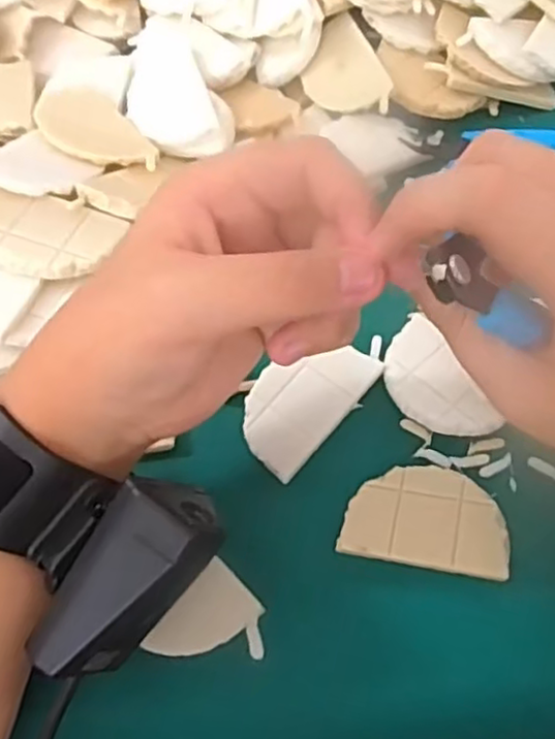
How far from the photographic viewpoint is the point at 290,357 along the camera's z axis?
0.24 m

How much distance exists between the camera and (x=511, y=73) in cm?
37.7

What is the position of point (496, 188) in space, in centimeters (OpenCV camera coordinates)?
(5.5, -4.4, 16.4)

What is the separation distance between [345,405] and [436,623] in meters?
0.10

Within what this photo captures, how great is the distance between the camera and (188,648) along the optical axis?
0.27 metres

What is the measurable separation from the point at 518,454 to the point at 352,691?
12.0cm

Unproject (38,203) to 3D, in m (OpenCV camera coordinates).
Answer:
(-0.107, -0.076, 0.350)

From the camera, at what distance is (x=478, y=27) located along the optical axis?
0.38 m

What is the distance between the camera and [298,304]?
0.20 meters

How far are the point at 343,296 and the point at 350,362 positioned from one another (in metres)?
0.11

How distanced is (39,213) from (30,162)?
0.03m

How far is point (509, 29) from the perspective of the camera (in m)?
0.38

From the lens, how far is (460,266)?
163 mm

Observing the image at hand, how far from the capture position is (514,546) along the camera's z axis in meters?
0.27

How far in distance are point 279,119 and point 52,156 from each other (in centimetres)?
11.8

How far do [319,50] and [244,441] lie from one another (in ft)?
0.79

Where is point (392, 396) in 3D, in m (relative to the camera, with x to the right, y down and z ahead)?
(0.055, 0.013, 0.308)

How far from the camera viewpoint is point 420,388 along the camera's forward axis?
30.4 cm
